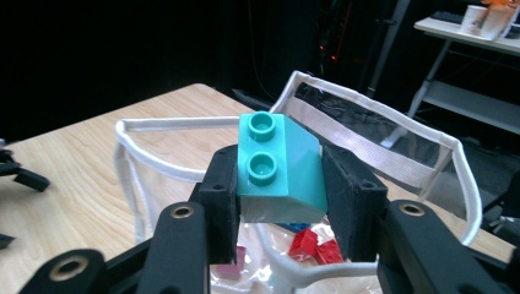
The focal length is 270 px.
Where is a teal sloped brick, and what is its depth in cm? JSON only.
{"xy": [280, 168], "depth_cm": 9.0}
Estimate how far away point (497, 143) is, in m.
1.78
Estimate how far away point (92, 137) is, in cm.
51.3
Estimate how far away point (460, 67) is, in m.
1.62
